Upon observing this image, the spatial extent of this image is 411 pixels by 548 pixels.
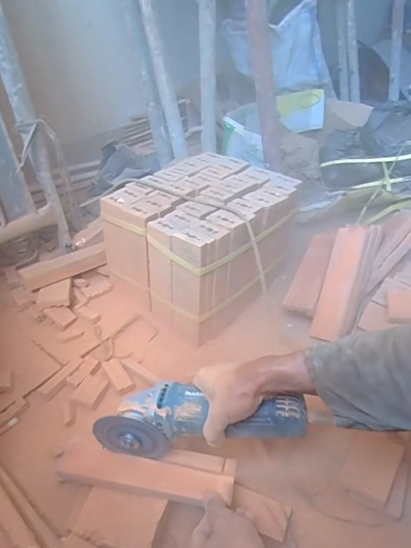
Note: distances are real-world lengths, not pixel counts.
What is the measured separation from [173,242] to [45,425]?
36.5 centimetres

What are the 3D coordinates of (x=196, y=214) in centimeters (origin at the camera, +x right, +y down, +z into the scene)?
(-1.8, -11.0, 72.3)

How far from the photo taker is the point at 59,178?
85.6cm

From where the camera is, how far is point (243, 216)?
2.323 feet

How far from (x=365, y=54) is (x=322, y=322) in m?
1.778

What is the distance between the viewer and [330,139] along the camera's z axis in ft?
4.069

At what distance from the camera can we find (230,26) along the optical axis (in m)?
1.324

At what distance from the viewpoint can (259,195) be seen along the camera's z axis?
0.790 metres

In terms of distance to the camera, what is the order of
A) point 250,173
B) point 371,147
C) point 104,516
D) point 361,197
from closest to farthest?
point 104,516 < point 250,173 < point 361,197 < point 371,147

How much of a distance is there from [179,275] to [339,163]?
2.394ft

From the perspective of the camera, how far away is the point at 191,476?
51.2 centimetres

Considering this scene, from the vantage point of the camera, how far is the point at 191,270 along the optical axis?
0.674 m

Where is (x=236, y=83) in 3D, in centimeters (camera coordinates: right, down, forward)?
(12.0, -73.1, 149.5)

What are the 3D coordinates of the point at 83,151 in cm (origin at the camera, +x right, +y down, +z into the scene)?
(-50.8, -50.8, 161.7)

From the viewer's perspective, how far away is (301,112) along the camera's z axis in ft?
4.772

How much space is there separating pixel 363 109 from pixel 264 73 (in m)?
0.784

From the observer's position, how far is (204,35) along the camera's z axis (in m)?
0.977

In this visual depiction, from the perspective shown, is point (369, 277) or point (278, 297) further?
point (278, 297)

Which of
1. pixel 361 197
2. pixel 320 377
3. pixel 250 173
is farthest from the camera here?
pixel 361 197

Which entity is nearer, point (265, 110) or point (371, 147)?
point (265, 110)

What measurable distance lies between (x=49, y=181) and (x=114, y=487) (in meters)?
0.630

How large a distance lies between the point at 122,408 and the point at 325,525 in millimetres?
316

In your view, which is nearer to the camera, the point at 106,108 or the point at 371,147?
the point at 371,147
